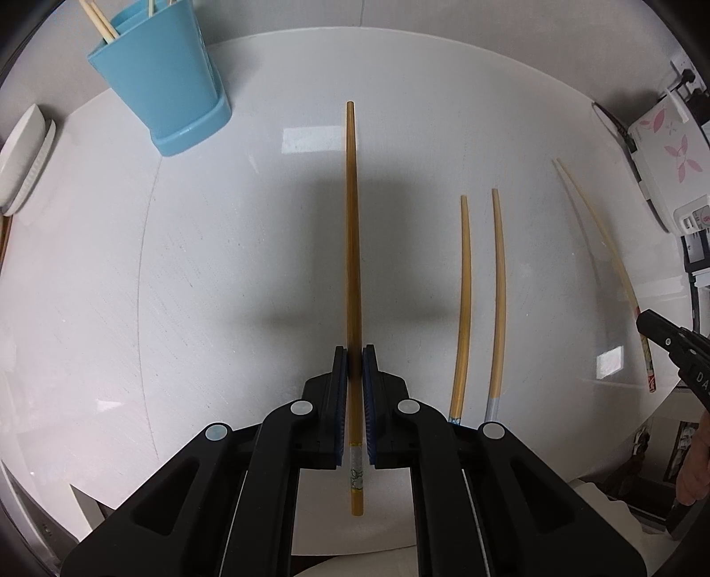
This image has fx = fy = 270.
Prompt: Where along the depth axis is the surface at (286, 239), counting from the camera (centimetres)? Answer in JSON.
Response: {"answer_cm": 22.8}

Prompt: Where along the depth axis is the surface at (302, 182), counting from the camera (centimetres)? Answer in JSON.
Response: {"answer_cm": 23.6}

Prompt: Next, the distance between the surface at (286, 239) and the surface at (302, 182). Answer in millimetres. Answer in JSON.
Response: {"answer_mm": 59}

